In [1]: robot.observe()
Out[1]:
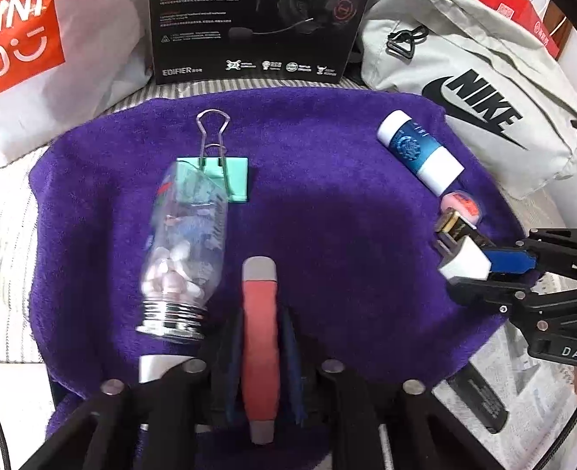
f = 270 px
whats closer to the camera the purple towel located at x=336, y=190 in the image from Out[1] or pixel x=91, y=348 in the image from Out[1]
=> pixel x=91, y=348 in the image from Out[1]
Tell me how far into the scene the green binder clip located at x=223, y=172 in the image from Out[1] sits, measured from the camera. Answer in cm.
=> 14.5
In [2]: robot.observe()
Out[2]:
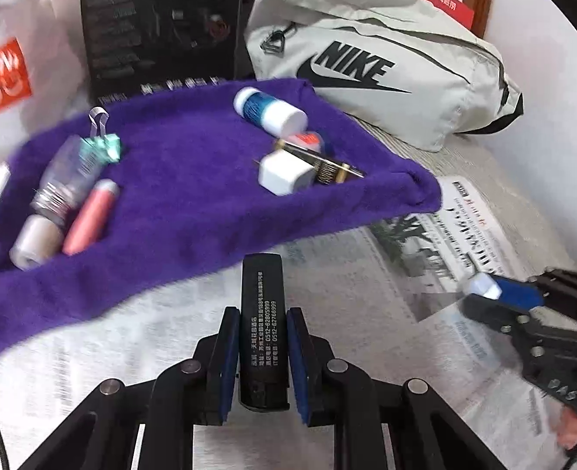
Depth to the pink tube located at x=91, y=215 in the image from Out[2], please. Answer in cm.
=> 14.4
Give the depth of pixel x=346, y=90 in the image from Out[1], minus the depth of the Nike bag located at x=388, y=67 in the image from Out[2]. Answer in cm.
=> -5.9
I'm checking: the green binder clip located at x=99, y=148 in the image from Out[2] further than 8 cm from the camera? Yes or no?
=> Yes.
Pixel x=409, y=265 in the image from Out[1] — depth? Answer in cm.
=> 16.0
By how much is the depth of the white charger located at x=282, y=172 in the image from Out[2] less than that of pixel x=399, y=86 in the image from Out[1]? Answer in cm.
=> 7.6
